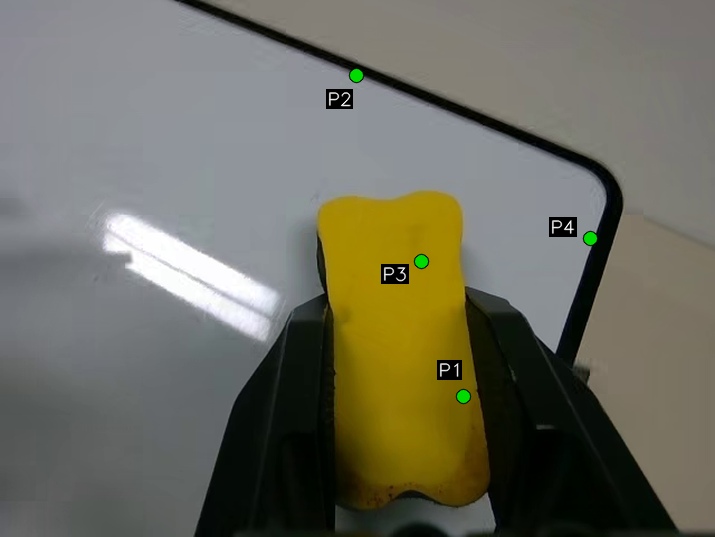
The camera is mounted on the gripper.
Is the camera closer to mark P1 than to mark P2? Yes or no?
Yes

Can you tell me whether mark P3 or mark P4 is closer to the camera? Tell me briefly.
Of mark P3 and mark P4, the camera is closer to mark P3.

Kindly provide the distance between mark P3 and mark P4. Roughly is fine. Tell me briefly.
Between mark P3 and mark P4, the distance is 54 mm.

